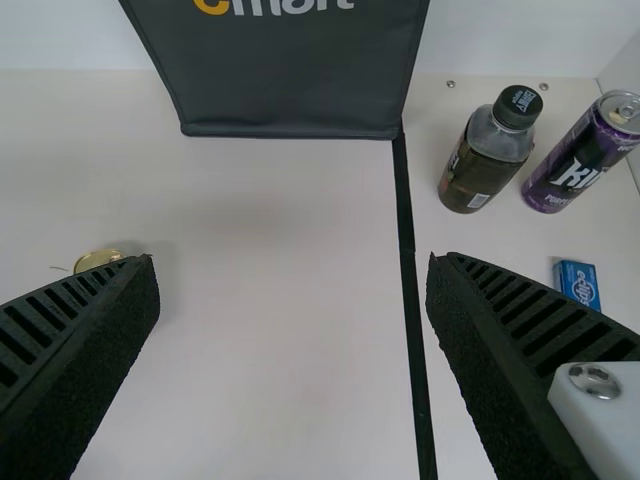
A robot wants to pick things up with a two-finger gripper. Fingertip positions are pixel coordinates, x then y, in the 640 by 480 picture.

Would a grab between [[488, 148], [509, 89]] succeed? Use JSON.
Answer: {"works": true}

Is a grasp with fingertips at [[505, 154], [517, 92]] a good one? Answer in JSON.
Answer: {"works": true}

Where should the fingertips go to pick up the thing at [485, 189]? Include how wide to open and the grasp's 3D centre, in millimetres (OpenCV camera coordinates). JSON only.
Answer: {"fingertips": [[465, 106], [552, 138]], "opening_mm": 87, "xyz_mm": [183, -114, 380]}

